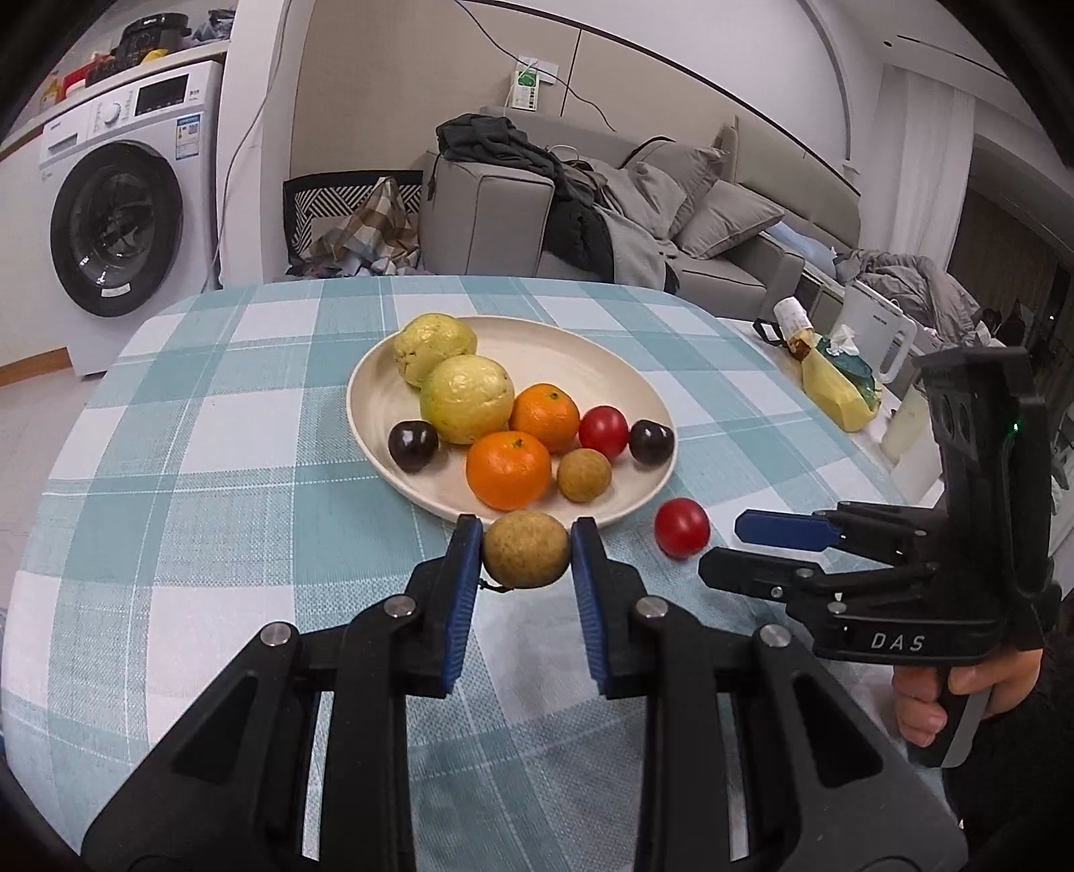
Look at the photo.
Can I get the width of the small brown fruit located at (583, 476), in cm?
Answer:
2.8 centimetres
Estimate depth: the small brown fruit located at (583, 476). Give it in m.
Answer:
0.204 metres
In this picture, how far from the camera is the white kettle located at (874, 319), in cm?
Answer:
60.4 centimetres
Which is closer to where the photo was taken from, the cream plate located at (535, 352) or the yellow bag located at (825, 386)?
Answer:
the cream plate
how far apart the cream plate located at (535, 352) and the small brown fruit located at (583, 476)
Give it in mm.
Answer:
141 millimetres
